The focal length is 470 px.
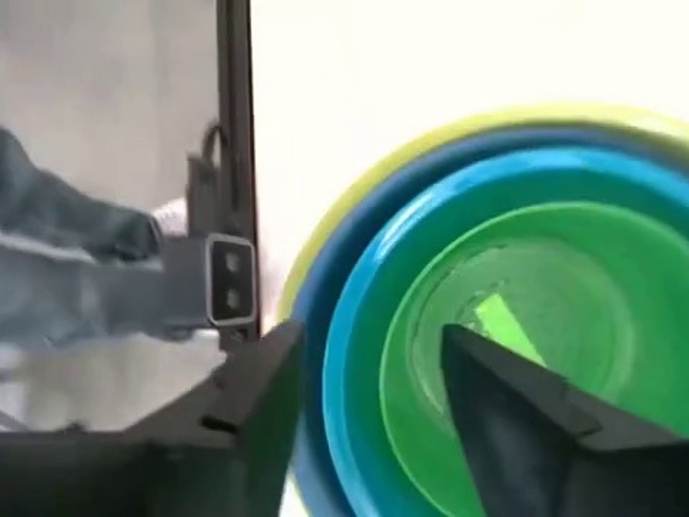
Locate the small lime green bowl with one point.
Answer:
(544, 310)

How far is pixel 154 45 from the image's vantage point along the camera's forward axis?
120.3 cm

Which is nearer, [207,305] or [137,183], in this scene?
[207,305]

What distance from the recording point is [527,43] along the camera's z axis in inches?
9.68

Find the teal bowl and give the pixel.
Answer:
(375, 293)

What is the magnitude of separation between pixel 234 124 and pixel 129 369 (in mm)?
1184

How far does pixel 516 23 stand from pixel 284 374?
245 millimetres

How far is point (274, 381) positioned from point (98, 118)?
138.8cm

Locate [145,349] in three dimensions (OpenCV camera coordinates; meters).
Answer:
(-0.540, 0.248, 1.241)

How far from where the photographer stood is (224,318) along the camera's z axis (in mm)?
212

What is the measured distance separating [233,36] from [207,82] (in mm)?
991

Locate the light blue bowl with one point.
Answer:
(340, 313)

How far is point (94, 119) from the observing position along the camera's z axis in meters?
1.23

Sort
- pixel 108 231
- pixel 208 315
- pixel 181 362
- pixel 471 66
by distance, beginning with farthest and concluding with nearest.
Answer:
pixel 181 362 → pixel 108 231 → pixel 471 66 → pixel 208 315

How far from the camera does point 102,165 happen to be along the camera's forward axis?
3.996 feet

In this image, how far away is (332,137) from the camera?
0.25 m

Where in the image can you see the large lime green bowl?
(299, 273)

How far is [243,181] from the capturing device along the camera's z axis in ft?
0.83

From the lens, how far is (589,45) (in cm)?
24.0

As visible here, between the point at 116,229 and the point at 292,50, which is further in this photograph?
the point at 116,229

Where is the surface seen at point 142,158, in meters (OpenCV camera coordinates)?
(-0.525, -0.259, 1.190)
